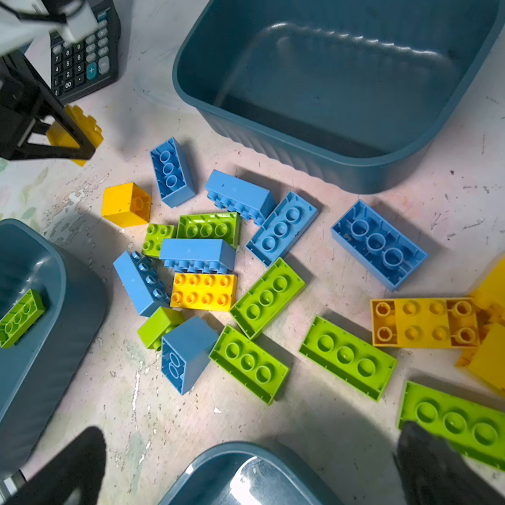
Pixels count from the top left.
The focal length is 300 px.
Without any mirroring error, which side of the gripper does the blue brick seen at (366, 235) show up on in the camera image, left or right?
Right.
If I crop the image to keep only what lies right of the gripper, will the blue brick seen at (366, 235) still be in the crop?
Yes.
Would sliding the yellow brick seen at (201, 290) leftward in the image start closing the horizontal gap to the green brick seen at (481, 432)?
No.
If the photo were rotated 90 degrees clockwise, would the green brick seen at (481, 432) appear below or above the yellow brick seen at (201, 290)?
Below.
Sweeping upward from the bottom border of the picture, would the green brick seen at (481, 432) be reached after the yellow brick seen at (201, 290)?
No.
